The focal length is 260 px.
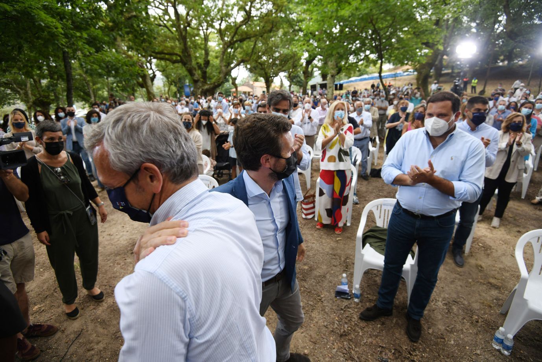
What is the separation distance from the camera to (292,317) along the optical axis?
2.13 meters

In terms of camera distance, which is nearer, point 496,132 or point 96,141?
point 96,141

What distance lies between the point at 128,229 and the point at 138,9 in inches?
314

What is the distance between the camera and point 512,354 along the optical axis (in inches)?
95.5

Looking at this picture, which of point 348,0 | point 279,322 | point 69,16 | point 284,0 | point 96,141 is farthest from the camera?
point 284,0

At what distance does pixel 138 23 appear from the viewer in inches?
368

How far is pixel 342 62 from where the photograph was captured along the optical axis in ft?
49.2

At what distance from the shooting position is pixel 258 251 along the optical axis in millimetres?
1033

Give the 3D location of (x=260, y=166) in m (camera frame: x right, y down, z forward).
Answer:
(-0.07, -0.10, 1.78)

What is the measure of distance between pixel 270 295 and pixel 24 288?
2.46m

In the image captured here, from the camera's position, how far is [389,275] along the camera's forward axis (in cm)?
265

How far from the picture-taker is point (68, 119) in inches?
266

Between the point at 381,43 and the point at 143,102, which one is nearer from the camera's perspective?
the point at 143,102

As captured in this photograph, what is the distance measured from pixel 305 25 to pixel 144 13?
23.1 ft

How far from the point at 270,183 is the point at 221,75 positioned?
23104 mm

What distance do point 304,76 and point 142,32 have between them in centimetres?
1851

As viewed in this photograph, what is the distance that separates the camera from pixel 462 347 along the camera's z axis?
2.50 meters

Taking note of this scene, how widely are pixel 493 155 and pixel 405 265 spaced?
191cm

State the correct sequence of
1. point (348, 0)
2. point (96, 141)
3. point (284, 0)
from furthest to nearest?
1. point (284, 0)
2. point (348, 0)
3. point (96, 141)

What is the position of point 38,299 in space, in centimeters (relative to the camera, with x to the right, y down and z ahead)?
(-290, 148, 327)

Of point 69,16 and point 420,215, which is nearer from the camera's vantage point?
point 420,215

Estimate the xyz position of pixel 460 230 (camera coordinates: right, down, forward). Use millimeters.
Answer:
(2687, 696, 3713)

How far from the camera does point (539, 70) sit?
76.9ft
